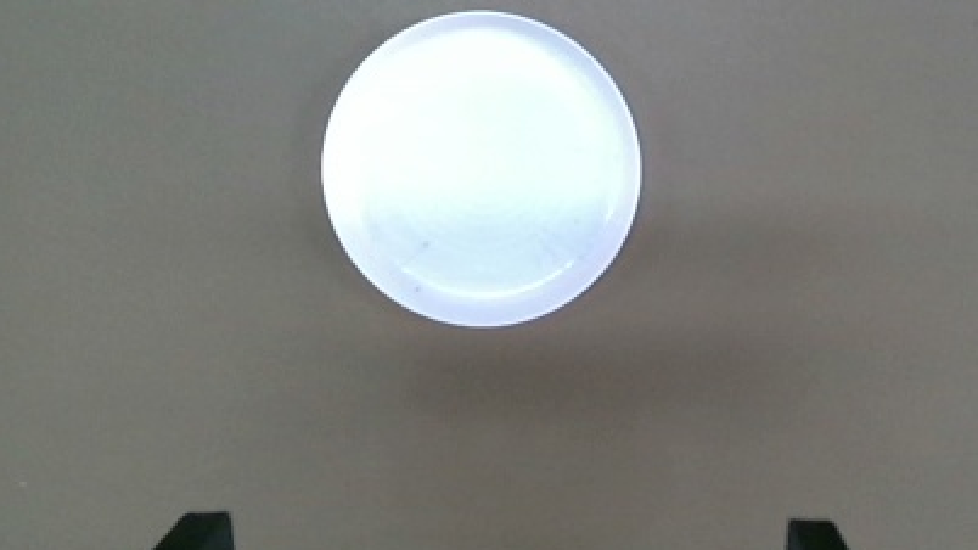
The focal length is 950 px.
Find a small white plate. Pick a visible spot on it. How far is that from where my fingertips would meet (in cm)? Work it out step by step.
Where the fingertips would meet: pixel (518, 541), depth ≈ 16.4 cm
Small white plate: pixel (480, 166), depth ≈ 56.2 cm
Forward = object depth − fingertip depth = 56.2 − 16.4 = 39.8 cm
Right of the fingertips ≈ -4.9 cm
Down from the fingertips ≈ -7.9 cm
Distance = √(forward² + right² + down²) = √(39.8² + (-4.9)² + (-7.9)²) = 40.9 cm
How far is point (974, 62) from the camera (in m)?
0.57
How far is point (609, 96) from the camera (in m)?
0.55
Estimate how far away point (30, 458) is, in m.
0.58
